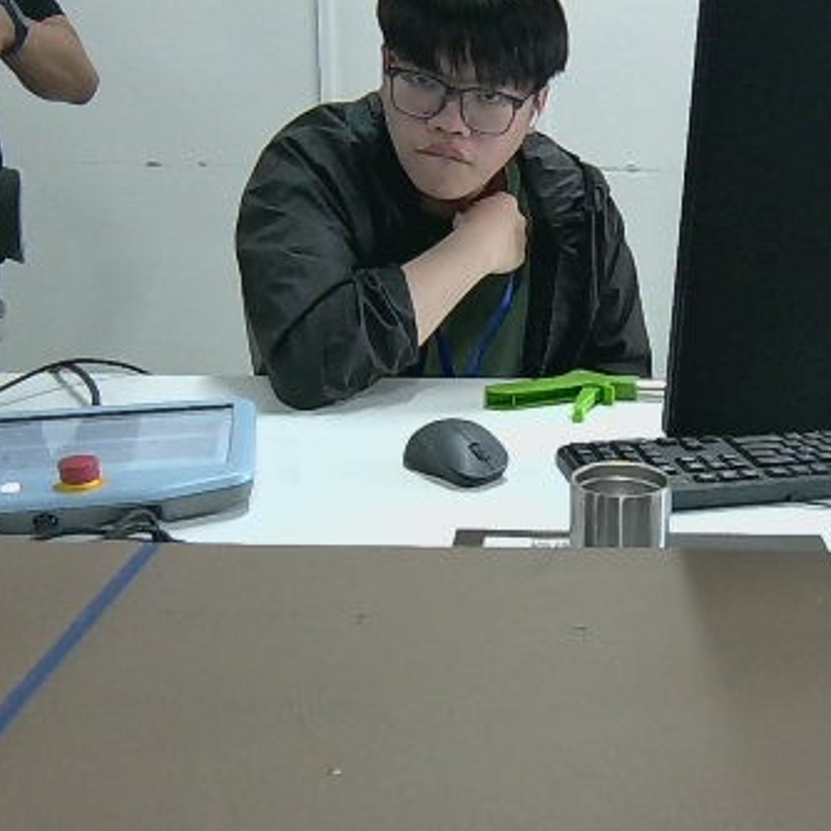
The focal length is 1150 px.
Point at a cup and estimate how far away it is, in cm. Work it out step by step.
Position in the image: (615, 496)
Edge pixels: (571, 503), (668, 503)
Size in the image = 668 - 571 = 97 px
Real size ~ 5.4 cm
Depth = focal length * real size / size in the image = 1150 * 5.4 / 97 = 64.0 cm
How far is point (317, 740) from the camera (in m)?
0.434
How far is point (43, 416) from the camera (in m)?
1.024
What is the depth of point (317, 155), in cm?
123.7
